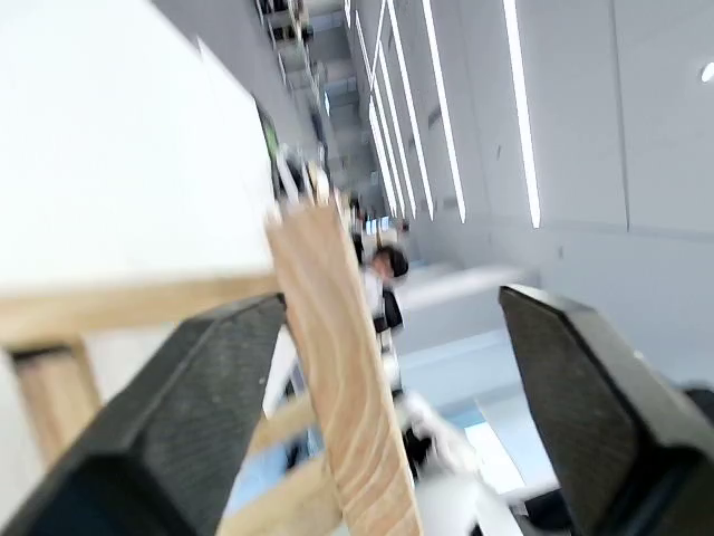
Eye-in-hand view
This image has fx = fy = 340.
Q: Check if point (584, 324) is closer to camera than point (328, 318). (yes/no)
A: yes
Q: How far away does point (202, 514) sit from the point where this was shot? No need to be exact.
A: about 66 mm
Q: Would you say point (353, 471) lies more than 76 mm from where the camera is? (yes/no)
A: yes
